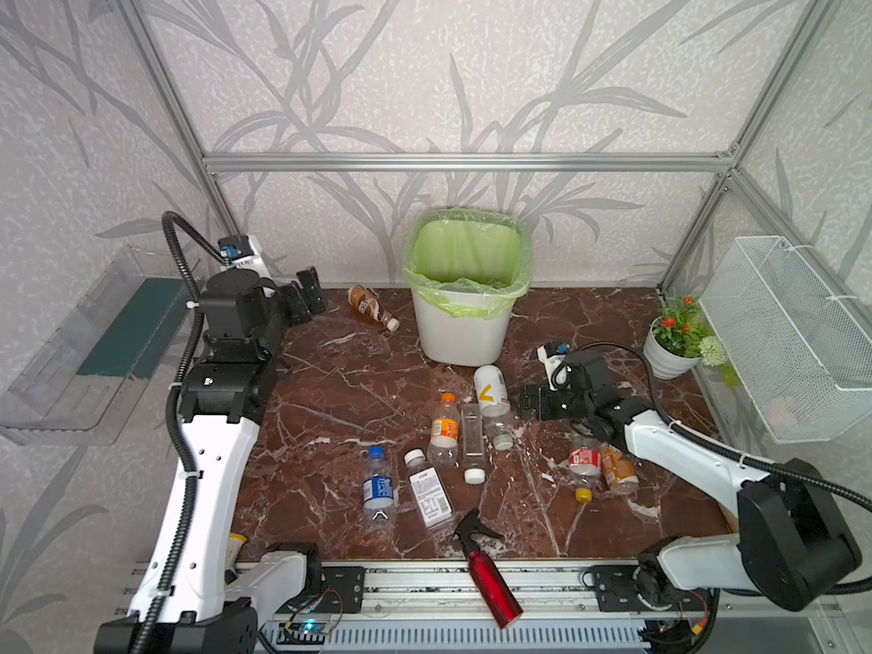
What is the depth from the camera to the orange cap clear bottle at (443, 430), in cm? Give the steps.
Actual span ≈ 17.3 cm
Edge pixels: (443, 392), (443, 469)
Span in the image = 469 - 392 = 77 px
Focal length ≈ 430 px
Depth = focal length · actual span / span in the image = 430 · 17.3 / 77 = 96.6 cm
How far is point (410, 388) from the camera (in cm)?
102.6
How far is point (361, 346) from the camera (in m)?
1.104
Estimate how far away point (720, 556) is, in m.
0.529
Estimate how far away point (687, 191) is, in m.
1.060
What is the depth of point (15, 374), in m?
0.570
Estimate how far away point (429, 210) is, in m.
1.099
